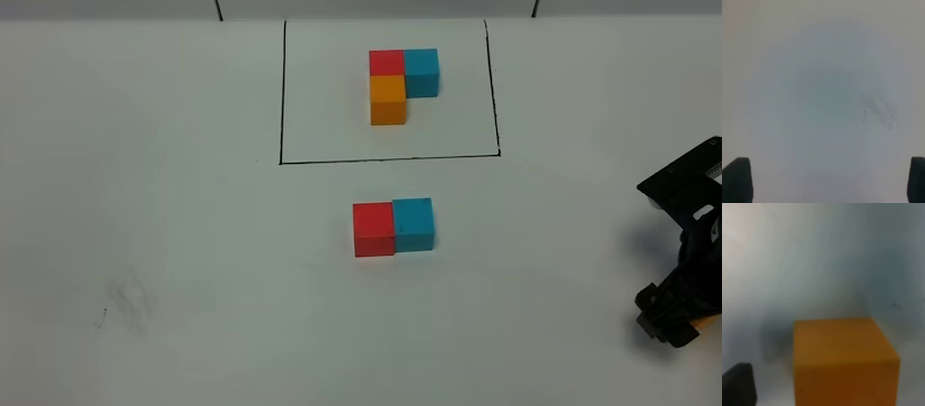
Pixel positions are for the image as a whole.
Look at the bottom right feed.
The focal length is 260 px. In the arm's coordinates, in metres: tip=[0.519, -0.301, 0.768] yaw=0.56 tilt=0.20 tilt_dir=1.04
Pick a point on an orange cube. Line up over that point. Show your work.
Orange cube: pixel (845, 363)
Where the gripper would land: (846, 375)
Gap right in the image ≈ -0.005 m
Gap up in the image ≈ 0.018 m
Image right, in the arm's axes = (cos(yaw), sin(yaw)) = (cos(0.56), sin(0.56)) = (0.847, 0.531)
Image up, in the arm's axes = (-sin(yaw), cos(yaw)) = (-0.531, 0.847)
Move = gap right × image right + gap up × image up = -0.005 × (0.847, 0.531) + 0.018 × (-0.531, 0.847) = (-0.014, 0.013) m
Target = tip + move = (0.519, -0.301) + (-0.014, 0.013) = (0.505, -0.288) m
Distance to move = √((-0.014)² + 0.013²) = 0.019 m
Lined up to begin with (within 0.02 m)? 0.019 < 0.02, so yes
